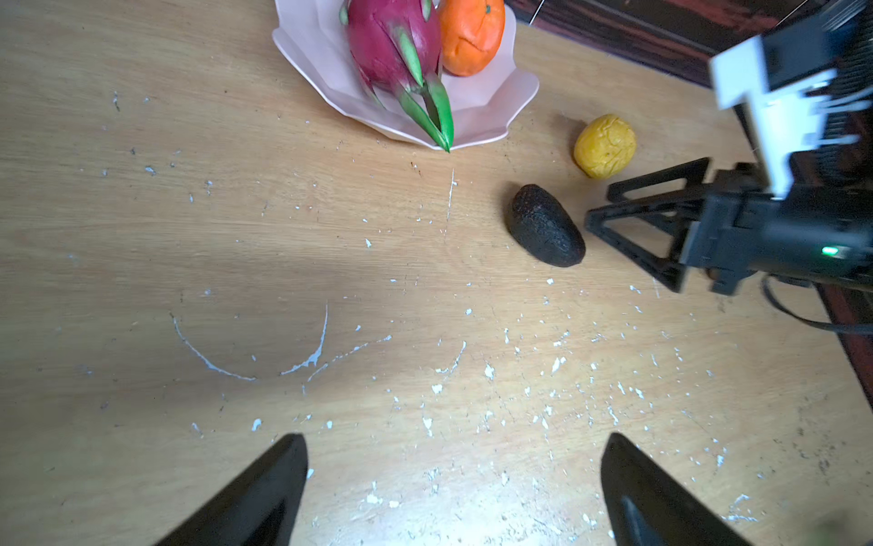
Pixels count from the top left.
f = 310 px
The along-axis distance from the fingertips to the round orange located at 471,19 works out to 0.272 m.
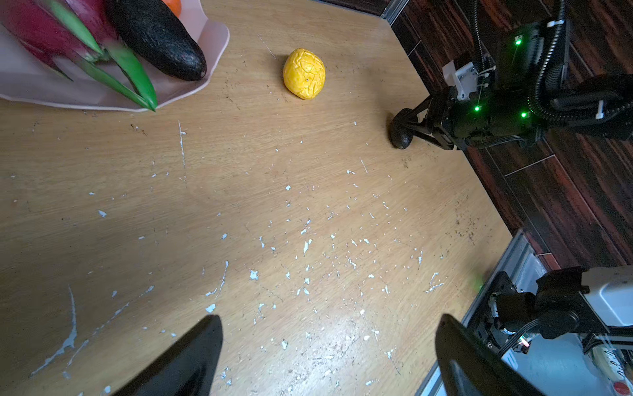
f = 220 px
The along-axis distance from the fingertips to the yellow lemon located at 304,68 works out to 0.324 m.
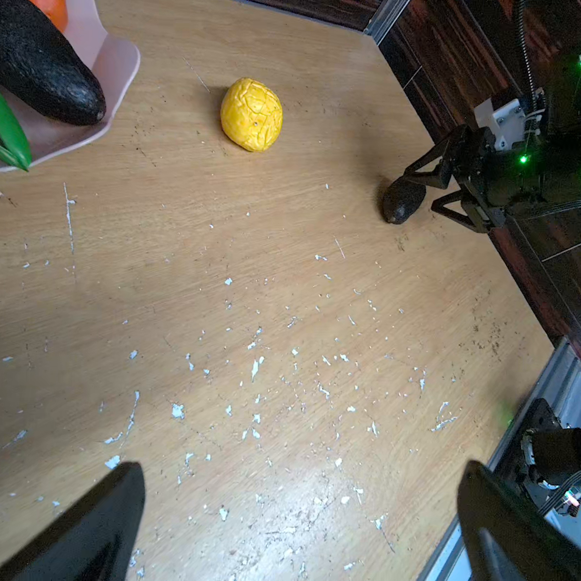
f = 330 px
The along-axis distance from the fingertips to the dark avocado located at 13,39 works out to 0.167 m.
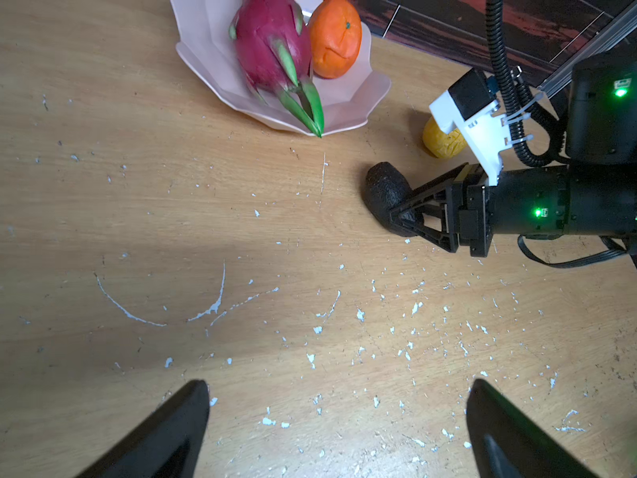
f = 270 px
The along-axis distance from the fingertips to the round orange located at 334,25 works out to 0.300 m.
